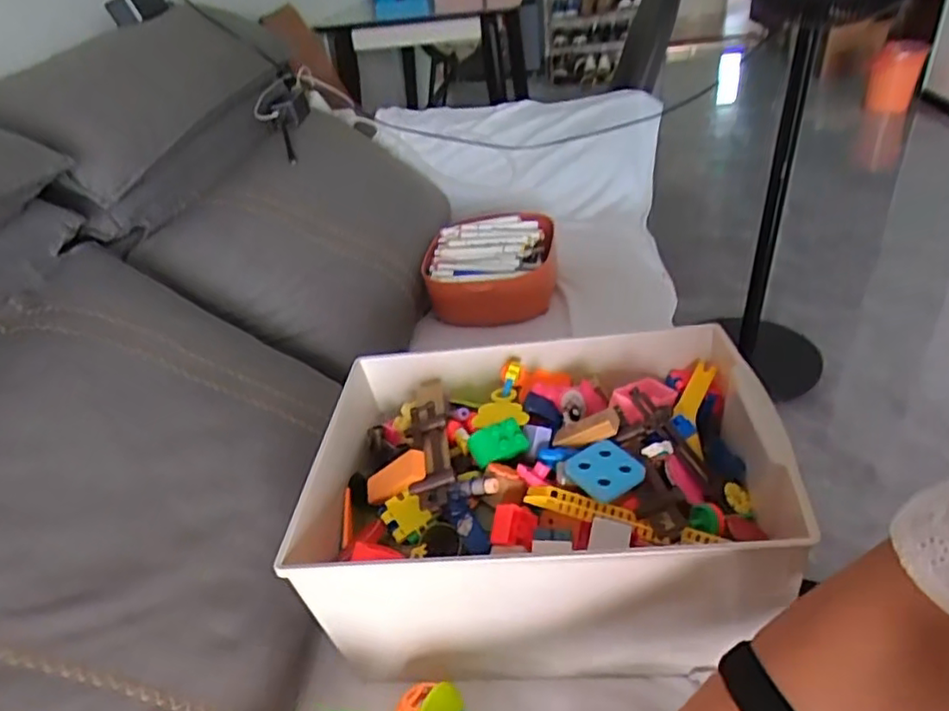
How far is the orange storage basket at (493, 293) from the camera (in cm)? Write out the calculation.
Edges: (420, 269), (557, 269)
Physical span ≈ 24.8 cm
Span in pixels = 557 − 420 = 137 px
Focal length ≈ 640 px
Depth = focal length × physical span / span in pixels = 640 × 24.8 / 137 = 115.9 cm
